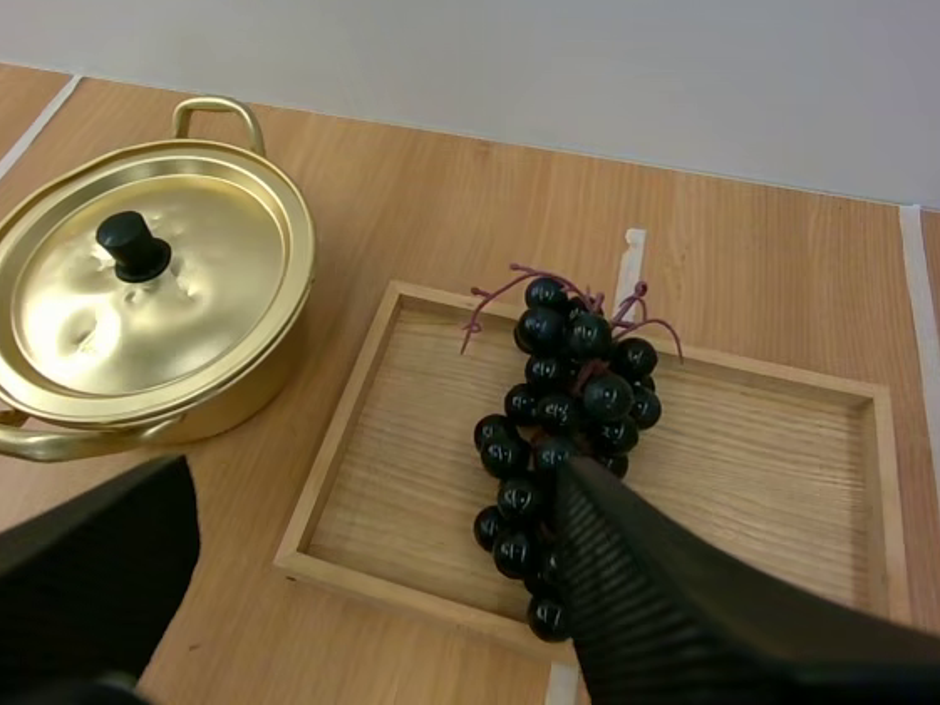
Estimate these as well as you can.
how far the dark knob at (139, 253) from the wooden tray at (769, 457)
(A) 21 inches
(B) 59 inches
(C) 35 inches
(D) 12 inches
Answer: (D) 12 inches
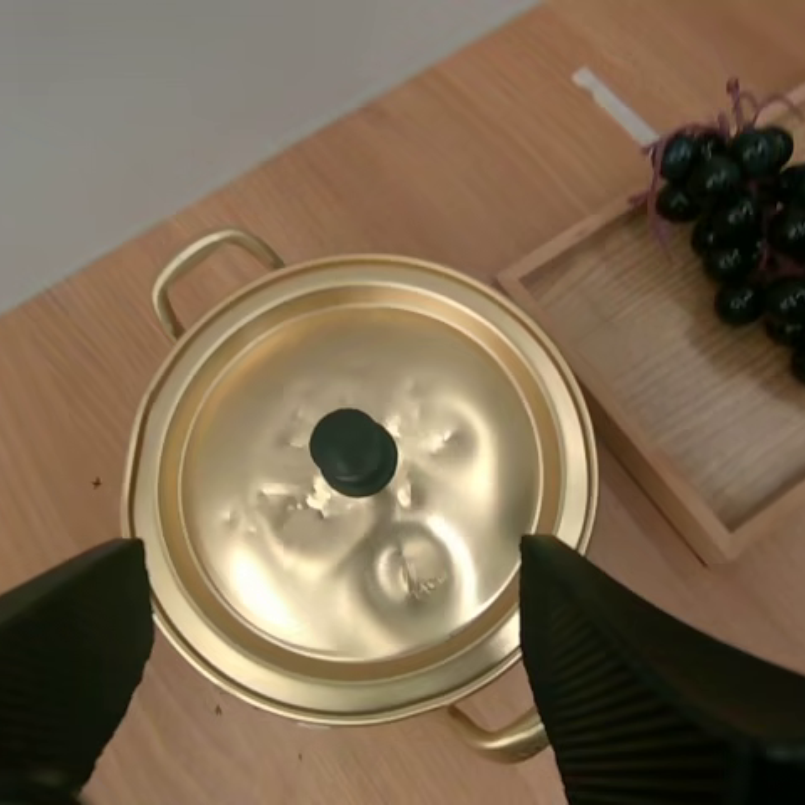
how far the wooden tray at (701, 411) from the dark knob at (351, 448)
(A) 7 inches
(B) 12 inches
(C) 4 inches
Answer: (A) 7 inches
